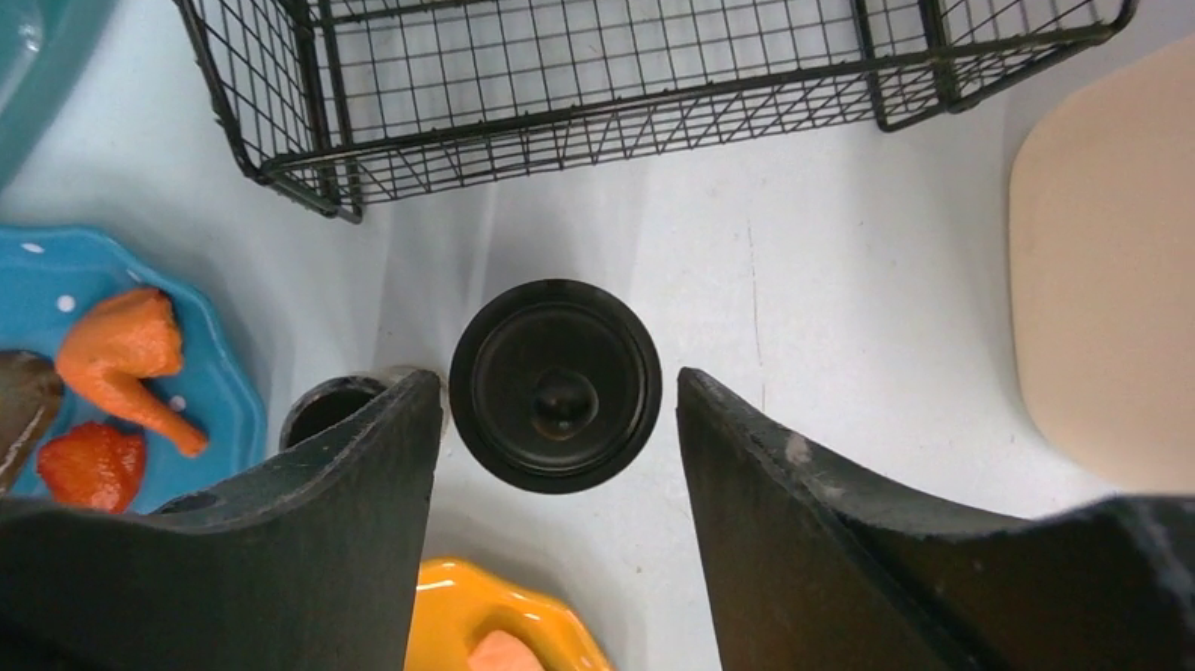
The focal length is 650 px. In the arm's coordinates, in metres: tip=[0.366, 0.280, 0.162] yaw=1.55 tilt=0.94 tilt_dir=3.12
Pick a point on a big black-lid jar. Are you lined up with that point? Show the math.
Big black-lid jar: pixel (556, 386)
Where the gripper would land if it went straight down: (558, 380)
Offset right in the image ≈ 0.000 m
Offset up in the image ≈ -0.002 m
Image right, in the arm's axes = (cos(yaw), sin(yaw)) = (cos(1.55), sin(1.55)) = (0.021, 1.000)
Image up, in the arm's axes = (-sin(yaw), cos(yaw)) = (-1.000, 0.021)
Move = offset right * image right + offset up * image up = 0.000 * (0.021, 1.000) + (-0.002) * (-1.000, 0.021) = (0.002, 0.000) m
Goal = tip + move = (0.366, 0.280) + (0.002, 0.000) = (0.368, 0.280) m
Distance to move = sqrt(0.002^2 + 0.000^2) = 0.002 m
Lined up (within 0.02 m)? 0.002 < 0.02, so yes
